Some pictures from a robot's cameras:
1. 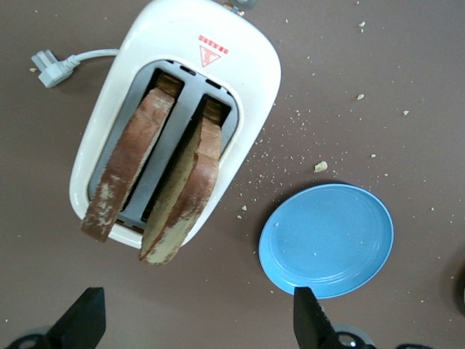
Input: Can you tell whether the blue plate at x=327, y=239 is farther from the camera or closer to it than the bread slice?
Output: Farther
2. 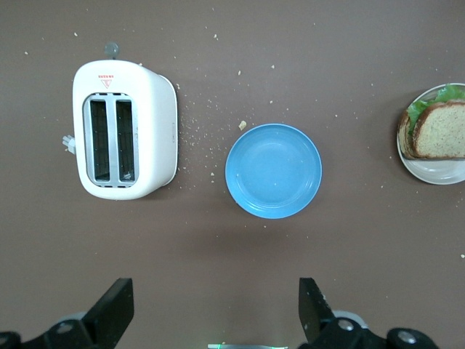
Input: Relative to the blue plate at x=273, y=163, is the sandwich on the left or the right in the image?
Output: Right
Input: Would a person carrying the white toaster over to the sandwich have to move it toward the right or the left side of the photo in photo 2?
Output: Right
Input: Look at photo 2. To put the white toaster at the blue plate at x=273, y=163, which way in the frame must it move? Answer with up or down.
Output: Down
